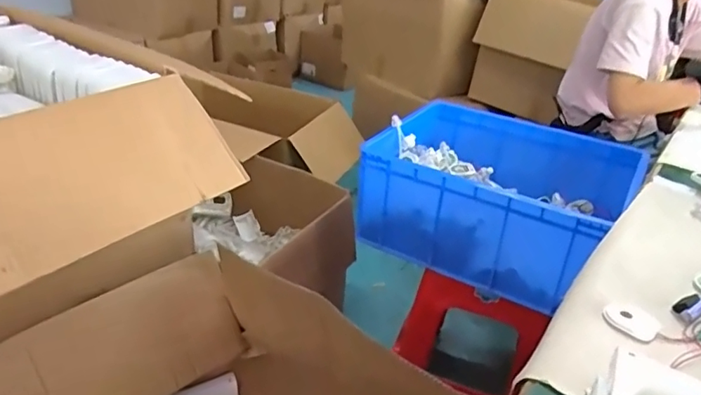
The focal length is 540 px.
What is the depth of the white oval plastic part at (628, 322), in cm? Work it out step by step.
Endpoints: (605, 306), (657, 335)
True size ~ 7.0 cm
Size in pixels = sqrt((657 - 605)**2 + (335 - 306)**2) = 60 px
Distance = focal length * true size / size in pixels = 540 * 7.0 / 60 = 63.0 cm
